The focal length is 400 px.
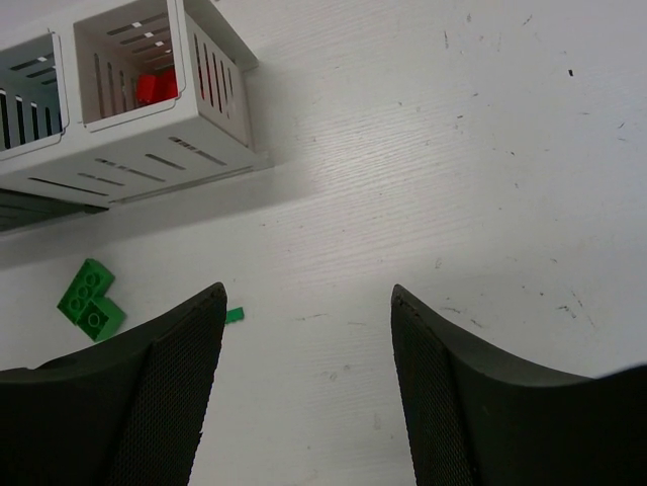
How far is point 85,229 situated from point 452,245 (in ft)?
1.229

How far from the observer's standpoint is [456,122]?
333mm

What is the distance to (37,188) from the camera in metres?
0.319

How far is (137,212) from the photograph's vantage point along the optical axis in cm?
40.6

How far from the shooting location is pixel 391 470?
1.103 feet

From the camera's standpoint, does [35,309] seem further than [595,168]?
Yes

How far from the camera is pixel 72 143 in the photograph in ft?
0.876

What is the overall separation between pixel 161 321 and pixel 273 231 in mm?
268

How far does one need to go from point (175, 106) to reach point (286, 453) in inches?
11.93

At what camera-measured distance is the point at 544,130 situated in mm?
316

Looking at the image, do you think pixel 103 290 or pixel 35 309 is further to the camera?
pixel 35 309

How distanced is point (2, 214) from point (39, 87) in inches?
4.81

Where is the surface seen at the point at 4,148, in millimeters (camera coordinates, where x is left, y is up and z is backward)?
(248, 78, -304)

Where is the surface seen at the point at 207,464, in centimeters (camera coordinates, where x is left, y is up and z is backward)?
(11.2, -20.7, -37.8)

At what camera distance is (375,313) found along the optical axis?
1.129ft

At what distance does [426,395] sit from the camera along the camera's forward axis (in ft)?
0.318

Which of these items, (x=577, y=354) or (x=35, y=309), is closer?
(x=577, y=354)

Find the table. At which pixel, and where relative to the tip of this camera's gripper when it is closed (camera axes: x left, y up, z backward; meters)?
[308,294], offset (0.007, -0.024, -0.210)
